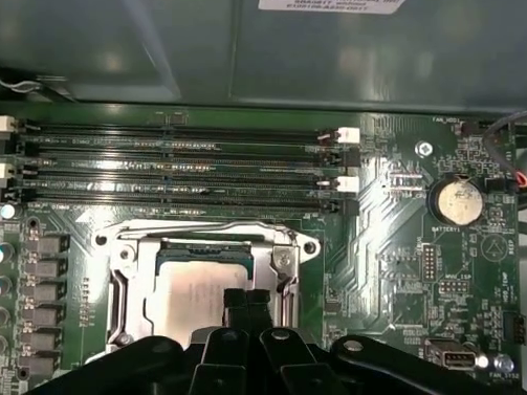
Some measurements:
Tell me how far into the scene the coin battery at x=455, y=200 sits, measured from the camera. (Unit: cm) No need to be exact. About 18 centimeters.
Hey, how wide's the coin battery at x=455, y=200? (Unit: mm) About 24 millimeters.
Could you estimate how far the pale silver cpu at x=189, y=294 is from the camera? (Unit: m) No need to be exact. About 0.18 meters.
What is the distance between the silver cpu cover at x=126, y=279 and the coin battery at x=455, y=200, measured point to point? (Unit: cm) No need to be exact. About 15 centimeters.
